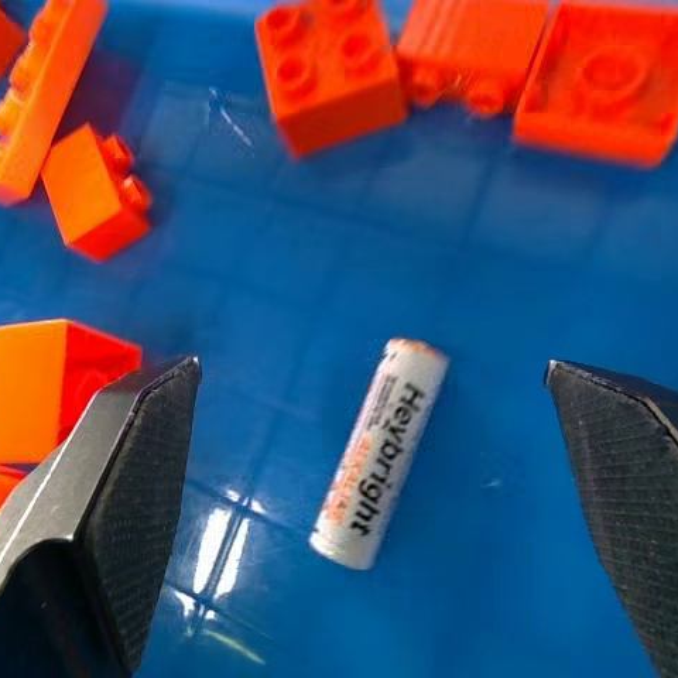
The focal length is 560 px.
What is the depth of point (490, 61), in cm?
12.6
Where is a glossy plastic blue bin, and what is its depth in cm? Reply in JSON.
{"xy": [278, 269], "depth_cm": 14.7}
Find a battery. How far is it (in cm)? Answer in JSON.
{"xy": [351, 526], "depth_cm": 11.9}
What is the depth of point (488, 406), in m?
0.124
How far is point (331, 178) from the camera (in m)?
0.148
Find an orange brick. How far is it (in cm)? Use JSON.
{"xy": [47, 71], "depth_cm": 17.4}
